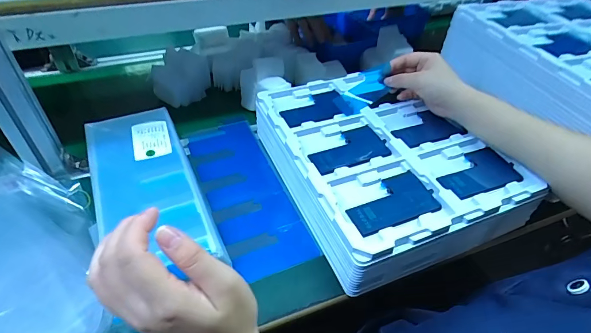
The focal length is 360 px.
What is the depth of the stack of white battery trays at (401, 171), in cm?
51.0
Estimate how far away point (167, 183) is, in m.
0.46
